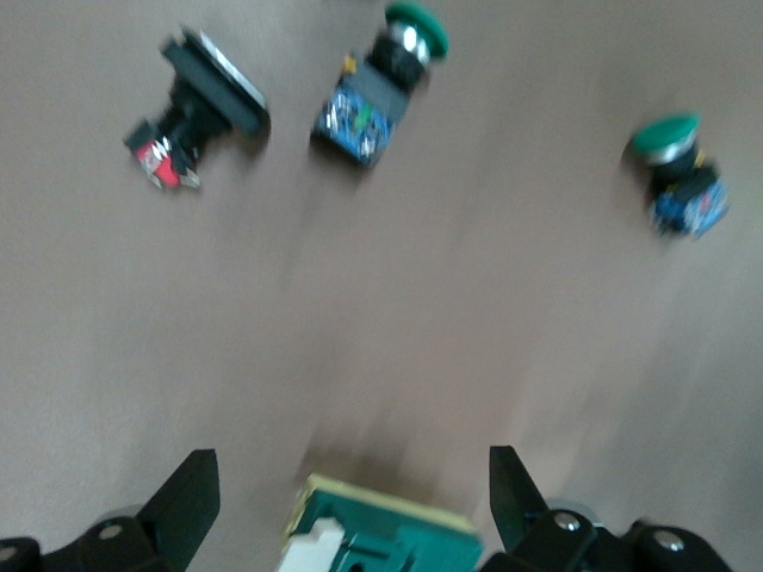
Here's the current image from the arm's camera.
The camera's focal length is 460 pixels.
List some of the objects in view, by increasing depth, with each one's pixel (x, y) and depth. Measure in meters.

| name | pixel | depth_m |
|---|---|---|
| green push button switch | [434, 33] | 0.225 |
| green push button switch | [671, 130] | 0.289 |

